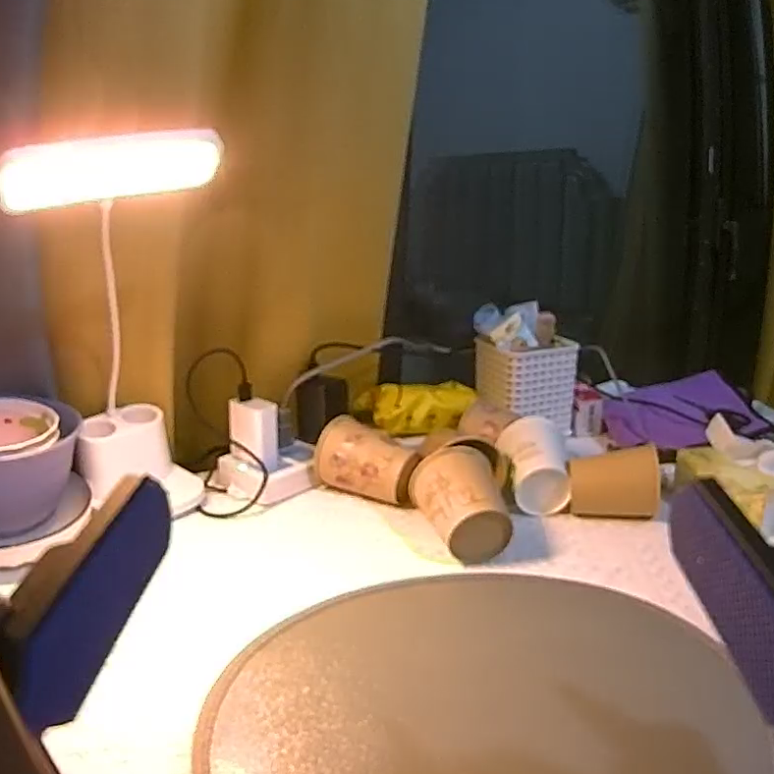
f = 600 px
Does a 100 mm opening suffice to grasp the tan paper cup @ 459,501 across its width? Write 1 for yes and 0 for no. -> 1
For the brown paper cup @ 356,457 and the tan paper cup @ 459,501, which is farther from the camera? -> The brown paper cup
